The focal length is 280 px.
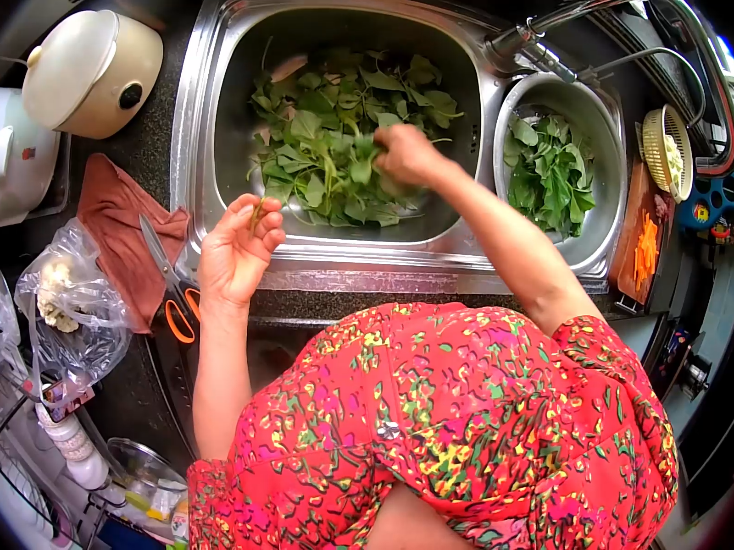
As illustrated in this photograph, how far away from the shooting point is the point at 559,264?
0.802 feet

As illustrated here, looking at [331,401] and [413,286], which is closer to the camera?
[331,401]

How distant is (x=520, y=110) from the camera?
1.278 feet

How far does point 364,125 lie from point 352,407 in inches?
17.29

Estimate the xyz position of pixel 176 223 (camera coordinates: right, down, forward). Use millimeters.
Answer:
(-239, -65, 290)

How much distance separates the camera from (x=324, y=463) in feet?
0.432

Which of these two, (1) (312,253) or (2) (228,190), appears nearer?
(1) (312,253)

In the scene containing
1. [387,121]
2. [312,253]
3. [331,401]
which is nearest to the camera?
[331,401]

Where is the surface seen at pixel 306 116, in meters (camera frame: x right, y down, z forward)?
(-0.099, -0.262, 0.405)

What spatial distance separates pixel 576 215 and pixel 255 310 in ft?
1.780

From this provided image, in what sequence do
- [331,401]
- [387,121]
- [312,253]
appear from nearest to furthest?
[331,401]
[312,253]
[387,121]

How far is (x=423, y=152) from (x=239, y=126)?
312 mm

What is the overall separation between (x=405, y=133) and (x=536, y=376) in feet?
0.976

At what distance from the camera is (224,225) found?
0.237 m

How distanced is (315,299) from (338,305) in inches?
1.23

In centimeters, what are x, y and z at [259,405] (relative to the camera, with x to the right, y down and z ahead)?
(-6.9, 8.4, 15.7)

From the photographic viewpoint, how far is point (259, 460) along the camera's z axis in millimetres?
130

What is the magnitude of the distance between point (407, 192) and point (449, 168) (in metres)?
0.085

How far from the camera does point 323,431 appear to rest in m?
0.145

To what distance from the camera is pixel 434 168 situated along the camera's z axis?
0.993 ft

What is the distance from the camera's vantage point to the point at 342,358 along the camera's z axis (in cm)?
19.1

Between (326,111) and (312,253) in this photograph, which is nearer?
(312,253)

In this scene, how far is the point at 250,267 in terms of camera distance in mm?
267
